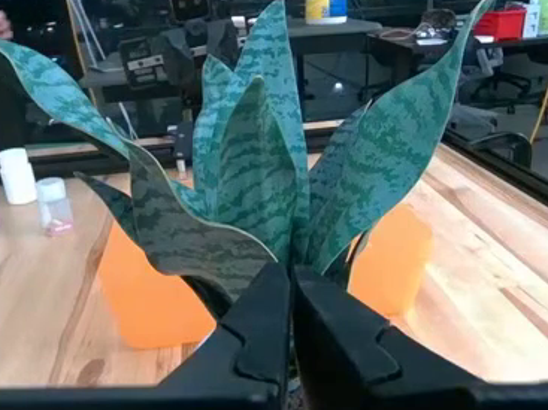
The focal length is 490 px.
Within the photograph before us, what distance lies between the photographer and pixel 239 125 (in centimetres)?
13.4

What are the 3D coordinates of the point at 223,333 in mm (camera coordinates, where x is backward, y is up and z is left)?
(-71, -19, 8)

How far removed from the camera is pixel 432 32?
2459 millimetres

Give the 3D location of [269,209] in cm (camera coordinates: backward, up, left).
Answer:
(-13.4, -0.1, 0.1)

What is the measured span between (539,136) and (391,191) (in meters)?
3.455

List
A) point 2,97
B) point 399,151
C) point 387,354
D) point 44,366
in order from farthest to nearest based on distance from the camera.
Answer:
point 2,97 → point 44,366 → point 399,151 → point 387,354

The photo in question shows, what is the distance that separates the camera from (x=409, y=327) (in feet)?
1.218

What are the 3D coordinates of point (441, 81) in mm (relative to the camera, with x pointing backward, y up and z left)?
(-124, 32, -42)

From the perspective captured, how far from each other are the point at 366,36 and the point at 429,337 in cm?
102.9

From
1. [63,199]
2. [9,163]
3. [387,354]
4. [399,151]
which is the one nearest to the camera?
[387,354]

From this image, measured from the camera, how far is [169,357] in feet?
1.155

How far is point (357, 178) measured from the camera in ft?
0.425

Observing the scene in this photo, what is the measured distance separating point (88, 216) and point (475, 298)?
1.459 feet

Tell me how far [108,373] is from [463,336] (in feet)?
0.849

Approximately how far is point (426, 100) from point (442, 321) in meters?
0.291

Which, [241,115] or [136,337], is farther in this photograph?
[136,337]

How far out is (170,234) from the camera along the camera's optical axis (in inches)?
5.10

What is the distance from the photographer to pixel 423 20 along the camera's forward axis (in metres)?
2.639

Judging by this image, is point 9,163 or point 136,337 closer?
point 136,337

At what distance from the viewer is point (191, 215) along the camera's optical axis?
0.408ft

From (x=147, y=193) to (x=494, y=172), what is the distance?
2.004ft

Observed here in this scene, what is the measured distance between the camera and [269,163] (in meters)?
0.133
